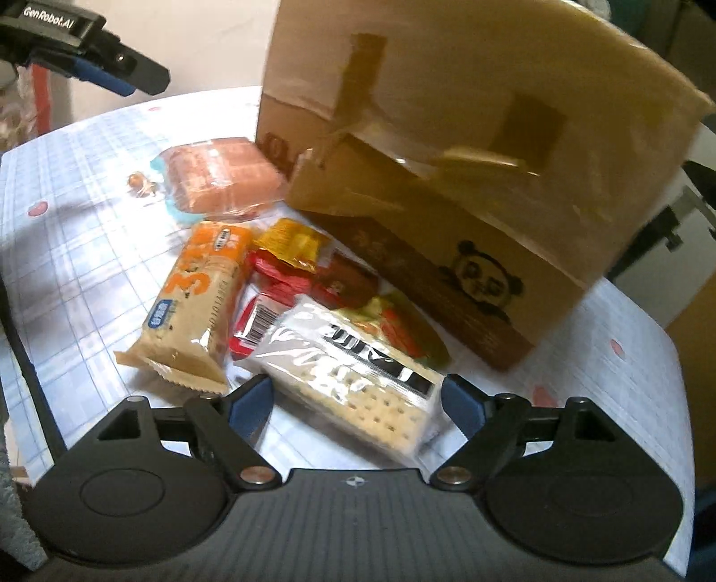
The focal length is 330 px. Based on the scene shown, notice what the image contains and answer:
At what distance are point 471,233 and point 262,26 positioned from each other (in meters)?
1.125

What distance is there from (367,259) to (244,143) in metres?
0.147

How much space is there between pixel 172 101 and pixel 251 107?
0.141 meters

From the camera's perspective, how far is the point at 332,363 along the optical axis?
0.132 metres

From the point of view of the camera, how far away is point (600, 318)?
11.95 inches

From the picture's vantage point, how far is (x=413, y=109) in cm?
16.7

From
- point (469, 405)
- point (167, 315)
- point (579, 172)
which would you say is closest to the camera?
point (469, 405)

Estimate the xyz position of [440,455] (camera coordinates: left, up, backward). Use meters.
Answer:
(-0.045, -0.086, -0.159)

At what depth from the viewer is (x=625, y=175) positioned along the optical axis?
0.108 m

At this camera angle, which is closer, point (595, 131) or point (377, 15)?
point (595, 131)

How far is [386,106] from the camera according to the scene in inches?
6.94

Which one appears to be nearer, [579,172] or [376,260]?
[579,172]

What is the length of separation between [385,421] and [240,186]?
18.5 centimetres

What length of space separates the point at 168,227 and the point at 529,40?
0.263 meters

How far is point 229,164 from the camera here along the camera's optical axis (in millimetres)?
225

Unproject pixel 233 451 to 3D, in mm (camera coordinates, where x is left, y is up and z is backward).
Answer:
(27, -34, -64)

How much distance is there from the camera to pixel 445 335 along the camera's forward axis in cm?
22.1

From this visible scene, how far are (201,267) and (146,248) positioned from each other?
0.076 m

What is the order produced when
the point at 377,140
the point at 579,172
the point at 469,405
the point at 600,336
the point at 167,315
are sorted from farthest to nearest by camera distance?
the point at 600,336 → the point at 377,140 → the point at 167,315 → the point at 579,172 → the point at 469,405

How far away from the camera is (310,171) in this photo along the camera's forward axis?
7.63 inches

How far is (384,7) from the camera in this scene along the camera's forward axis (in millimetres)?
142

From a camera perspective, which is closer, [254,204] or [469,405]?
[469,405]

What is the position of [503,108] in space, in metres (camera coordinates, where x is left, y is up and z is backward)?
(-0.072, 0.091, -0.134)
